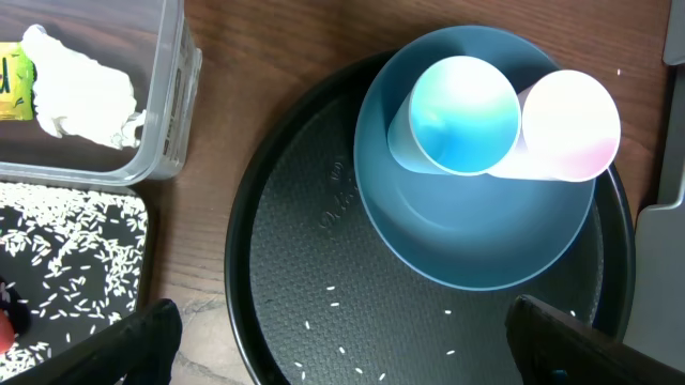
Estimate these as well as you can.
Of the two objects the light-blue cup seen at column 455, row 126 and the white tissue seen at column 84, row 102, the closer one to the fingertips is the light-blue cup.
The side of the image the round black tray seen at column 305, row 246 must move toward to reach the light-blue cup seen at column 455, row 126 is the right.
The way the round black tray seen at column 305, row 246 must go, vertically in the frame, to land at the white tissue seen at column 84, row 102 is up.
